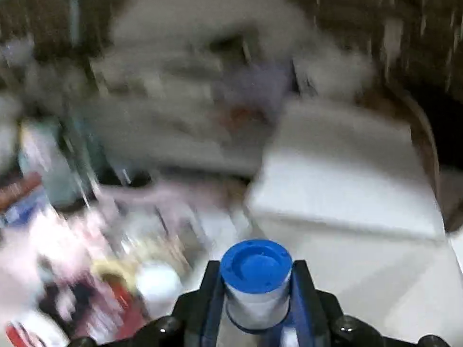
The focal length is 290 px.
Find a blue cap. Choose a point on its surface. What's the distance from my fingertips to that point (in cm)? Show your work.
Where the fingertips would meet: at (259, 272), depth ≈ 12.9 cm
Blue cap: at (256, 266), depth ≈ 12.0 cm
Forward = object depth - fingertip depth = 12.0 - 12.9 = -0.9 cm
Right of the fingertips ≈ -0.1 cm
Down from the fingertips ≈ -0.5 cm
Straight-line distance = sqrt(forward^2 + right^2 + down^2) = sqrt((-0.9)^2 + (-0.1)^2 + (-0.5)^2) = 1.0 cm
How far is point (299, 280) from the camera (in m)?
0.108
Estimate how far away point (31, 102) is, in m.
0.414
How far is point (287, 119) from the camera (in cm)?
29.4
